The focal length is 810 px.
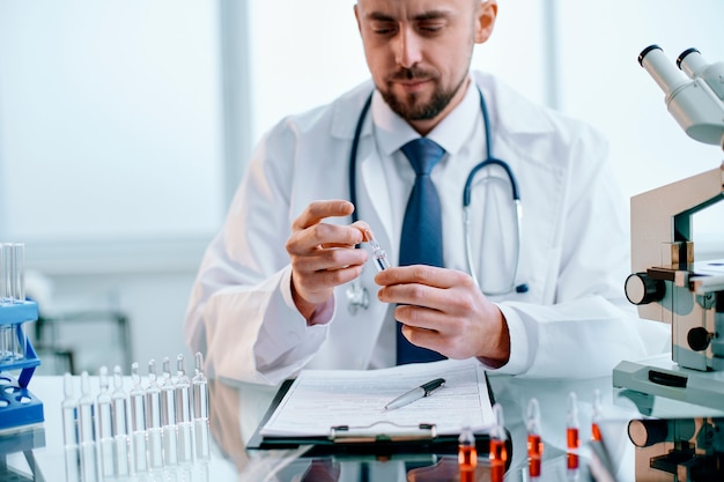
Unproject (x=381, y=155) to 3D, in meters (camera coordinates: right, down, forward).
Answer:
(0.05, -0.21, 2.01)

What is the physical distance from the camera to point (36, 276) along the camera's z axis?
4031 millimetres

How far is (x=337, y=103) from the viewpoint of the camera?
2.14 meters

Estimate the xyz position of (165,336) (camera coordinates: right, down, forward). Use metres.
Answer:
(-1.03, 0.50, 4.21)

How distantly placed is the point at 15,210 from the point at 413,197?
3059 mm

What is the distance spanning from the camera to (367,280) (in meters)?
1.88

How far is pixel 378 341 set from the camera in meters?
1.88

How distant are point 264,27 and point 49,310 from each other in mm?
1736

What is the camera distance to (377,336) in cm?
185

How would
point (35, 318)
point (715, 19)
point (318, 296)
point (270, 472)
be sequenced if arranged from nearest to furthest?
1. point (270, 472)
2. point (35, 318)
3. point (318, 296)
4. point (715, 19)

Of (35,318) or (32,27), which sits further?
(32,27)

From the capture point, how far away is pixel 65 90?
13.6 feet

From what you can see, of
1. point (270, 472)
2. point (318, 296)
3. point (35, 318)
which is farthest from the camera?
point (318, 296)

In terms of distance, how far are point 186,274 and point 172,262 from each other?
0.31 feet

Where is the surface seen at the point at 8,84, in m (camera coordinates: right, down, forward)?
(-1.83, -0.81, 4.18)

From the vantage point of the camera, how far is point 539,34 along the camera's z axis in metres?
3.89

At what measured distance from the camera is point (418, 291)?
4.43 ft

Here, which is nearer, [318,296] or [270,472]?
[270,472]

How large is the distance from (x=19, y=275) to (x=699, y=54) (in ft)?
3.72

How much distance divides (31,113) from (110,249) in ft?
2.65

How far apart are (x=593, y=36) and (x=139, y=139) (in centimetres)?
231

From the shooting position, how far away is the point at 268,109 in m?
4.14

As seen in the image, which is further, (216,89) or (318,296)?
(216,89)
